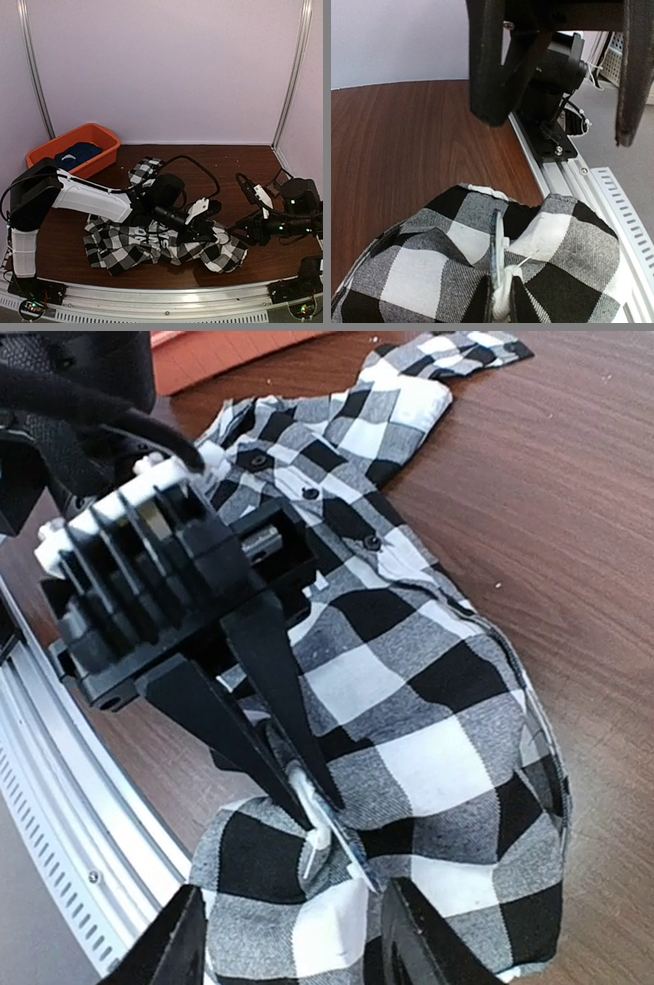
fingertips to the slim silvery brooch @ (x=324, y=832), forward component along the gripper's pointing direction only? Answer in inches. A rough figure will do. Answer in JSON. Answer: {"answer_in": 2}
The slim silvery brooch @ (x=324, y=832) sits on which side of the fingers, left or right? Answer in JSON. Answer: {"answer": "right"}
